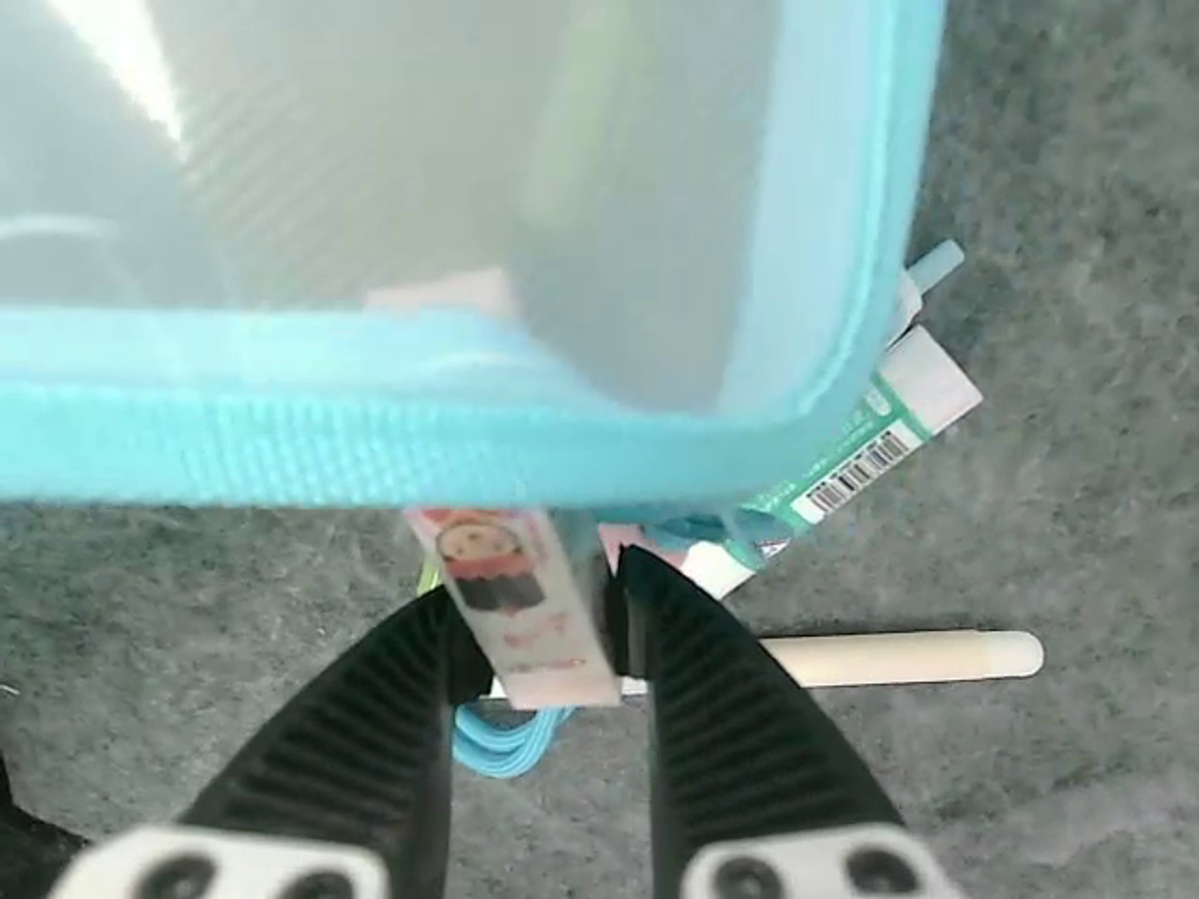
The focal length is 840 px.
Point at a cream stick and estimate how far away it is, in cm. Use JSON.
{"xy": [900, 656], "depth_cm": 20.8}
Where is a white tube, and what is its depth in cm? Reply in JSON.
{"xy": [881, 427], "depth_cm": 16.7}
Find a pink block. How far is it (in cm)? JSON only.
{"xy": [508, 600], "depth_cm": 11.0}
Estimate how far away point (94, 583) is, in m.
0.211
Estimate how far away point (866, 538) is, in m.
0.198
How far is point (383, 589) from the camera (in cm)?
20.8
